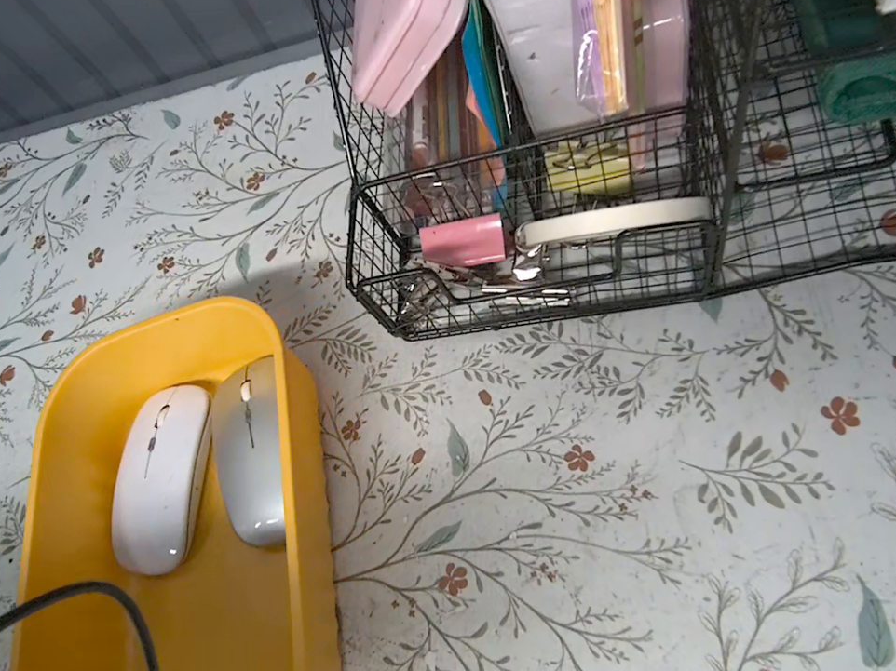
In the real world, how wide is the white mouse seen at (167,444)? Round it. Spell it out. Answer: five centimetres
